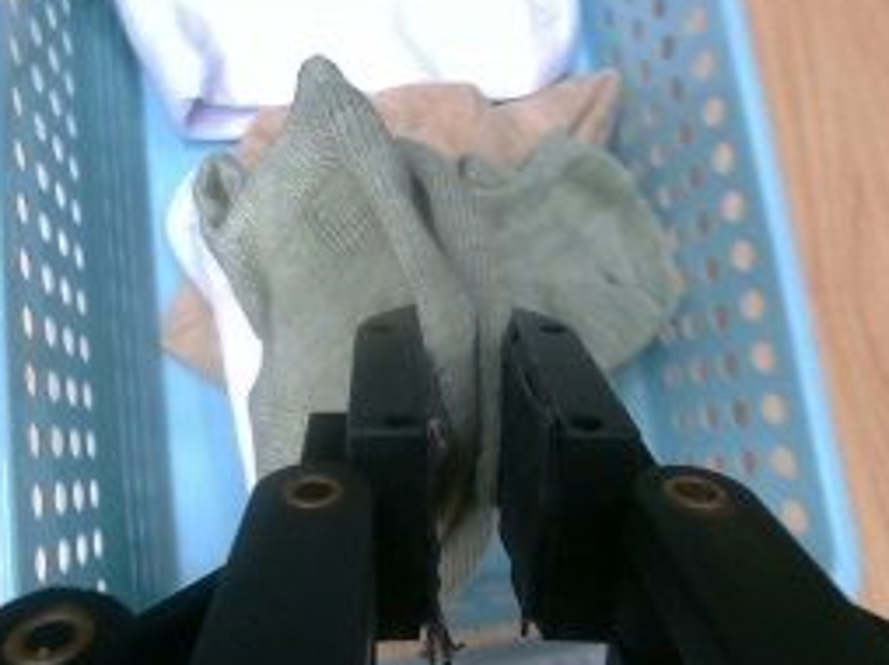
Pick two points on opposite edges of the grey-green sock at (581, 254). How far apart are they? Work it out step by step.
Actual size ≈ 7.6 cm
Edges: (539, 144), (624, 363)
Size in the image = √((624 - 539)² + (363 - 144)²) = 235 px
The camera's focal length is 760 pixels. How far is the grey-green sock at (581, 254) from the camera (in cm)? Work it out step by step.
Depth = focal length · actual size / size in the image = 760 · 7.6 / 235 = 24.6 cm
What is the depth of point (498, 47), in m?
0.29
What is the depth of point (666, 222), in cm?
25.8
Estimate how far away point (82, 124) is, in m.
0.26
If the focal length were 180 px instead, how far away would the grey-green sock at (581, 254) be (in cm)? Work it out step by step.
Depth = focal length · actual size / size in the image = 180 · 7.6 / 235 = 5.8 cm
